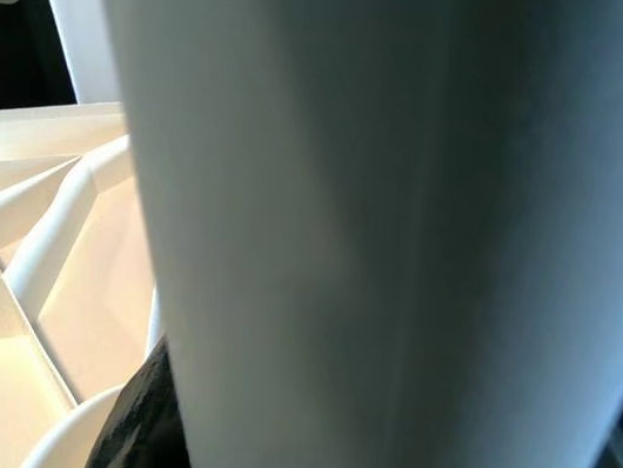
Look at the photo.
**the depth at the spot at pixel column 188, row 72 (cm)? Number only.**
5.3

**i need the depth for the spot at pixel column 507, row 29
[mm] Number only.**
37

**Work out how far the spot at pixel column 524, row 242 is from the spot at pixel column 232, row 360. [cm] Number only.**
3.4

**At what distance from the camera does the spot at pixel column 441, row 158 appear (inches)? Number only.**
1.6

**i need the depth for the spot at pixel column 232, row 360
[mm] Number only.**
56

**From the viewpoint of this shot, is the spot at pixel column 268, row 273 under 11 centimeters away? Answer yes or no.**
yes

